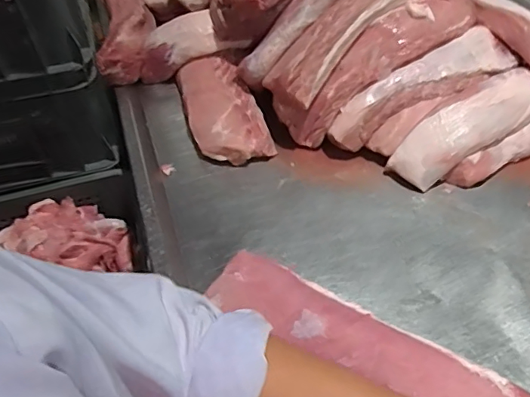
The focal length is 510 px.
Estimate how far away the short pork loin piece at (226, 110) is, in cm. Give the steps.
Endpoints: (200, 58), (244, 163)
Actual size ≈ 23.6 cm
Size in pixels = √((244 - 200)² + (163 - 58)²) = 114 px
Distance from the camera = focal length × actual size / size in pixels = 510 × 23.6 / 114 = 105.6 cm
